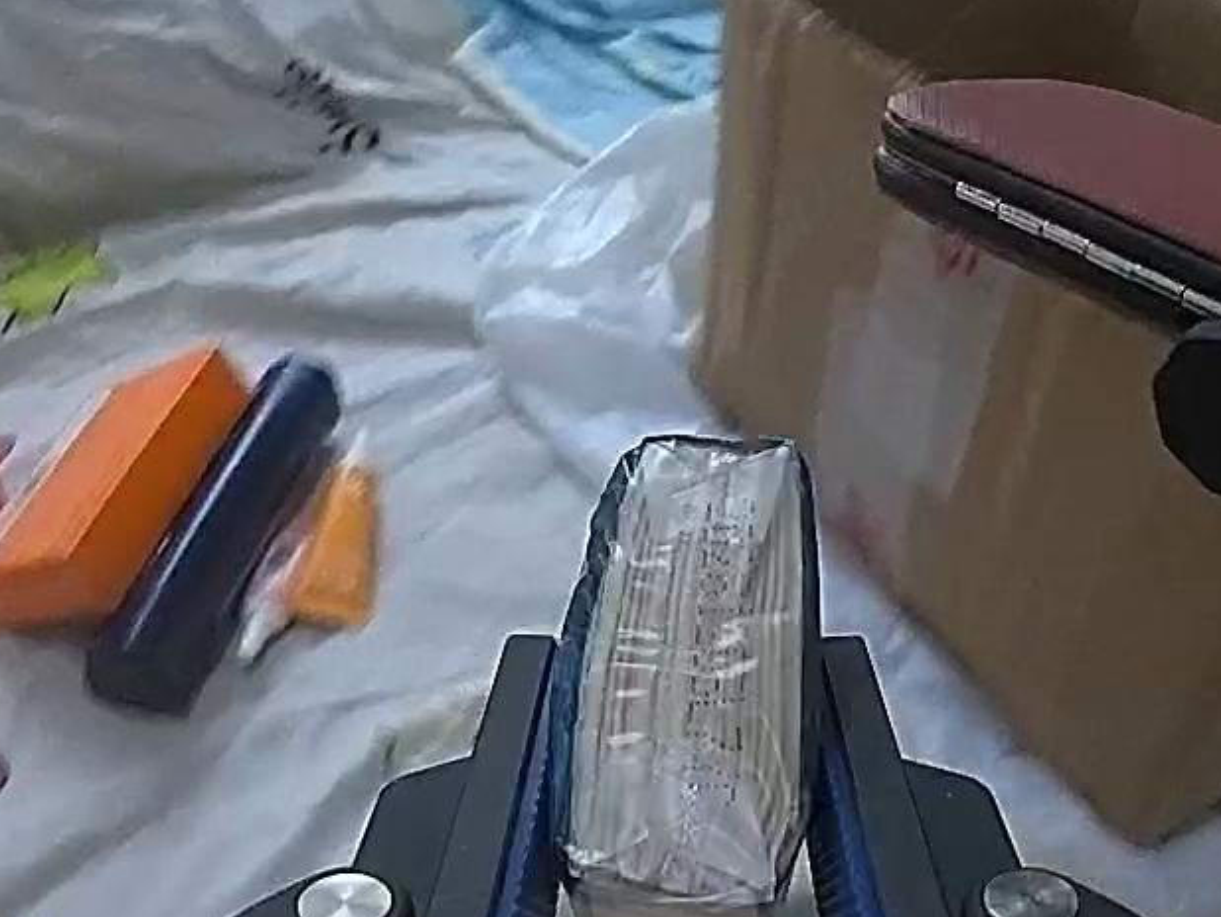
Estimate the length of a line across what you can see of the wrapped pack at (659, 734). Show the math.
True span: about 2.0 cm
Opposite edges: (564, 732), (811, 739)
Span in pixels = sqrt((811 - 564)^2 + (739 - 732)^2) = 247 px
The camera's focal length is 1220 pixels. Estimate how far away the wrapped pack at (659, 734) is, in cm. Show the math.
Depth = focal length * true span / span in pixels = 1220 * 2.0 / 247 = 9.9 cm
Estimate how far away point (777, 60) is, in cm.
32.0
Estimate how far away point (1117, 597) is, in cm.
26.5
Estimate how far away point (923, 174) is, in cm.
14.6
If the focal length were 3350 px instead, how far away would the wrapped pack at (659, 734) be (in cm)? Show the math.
Depth = focal length * true span / span in pixels = 3350 * 2.0 / 247 = 27.1 cm
